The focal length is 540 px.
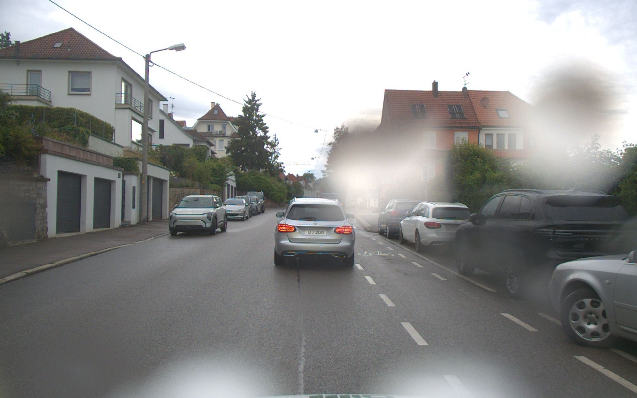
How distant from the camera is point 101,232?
68.3 ft

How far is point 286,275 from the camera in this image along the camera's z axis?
1045 centimetres

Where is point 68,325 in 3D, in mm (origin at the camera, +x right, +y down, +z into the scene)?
(-3146, 1533, 6615)

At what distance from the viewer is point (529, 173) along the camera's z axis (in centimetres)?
1681

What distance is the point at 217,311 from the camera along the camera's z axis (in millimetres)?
7208

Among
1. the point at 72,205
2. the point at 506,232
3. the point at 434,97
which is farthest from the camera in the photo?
the point at 434,97

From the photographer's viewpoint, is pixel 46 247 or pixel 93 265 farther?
pixel 46 247

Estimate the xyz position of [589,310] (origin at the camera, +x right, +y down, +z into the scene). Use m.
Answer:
(2.83, 1.17, 5.70)

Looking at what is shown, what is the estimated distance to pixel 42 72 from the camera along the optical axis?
131 feet

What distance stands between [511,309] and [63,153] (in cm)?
1654

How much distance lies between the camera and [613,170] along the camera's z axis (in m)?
11.3

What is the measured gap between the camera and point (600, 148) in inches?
635

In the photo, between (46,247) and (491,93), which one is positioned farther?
(491,93)

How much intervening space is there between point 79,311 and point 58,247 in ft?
28.8

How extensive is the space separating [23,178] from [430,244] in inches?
467

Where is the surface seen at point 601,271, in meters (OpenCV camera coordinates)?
(2.90, 0.75, 5.59)

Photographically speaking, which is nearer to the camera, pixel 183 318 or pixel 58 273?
pixel 183 318

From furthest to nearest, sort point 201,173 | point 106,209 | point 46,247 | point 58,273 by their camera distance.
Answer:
point 201,173 > point 106,209 > point 46,247 > point 58,273

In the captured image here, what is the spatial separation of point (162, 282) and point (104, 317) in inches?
106

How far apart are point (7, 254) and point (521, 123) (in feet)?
170

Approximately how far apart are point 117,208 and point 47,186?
21.5ft

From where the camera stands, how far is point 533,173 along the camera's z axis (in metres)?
17.0

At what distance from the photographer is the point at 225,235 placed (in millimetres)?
21126
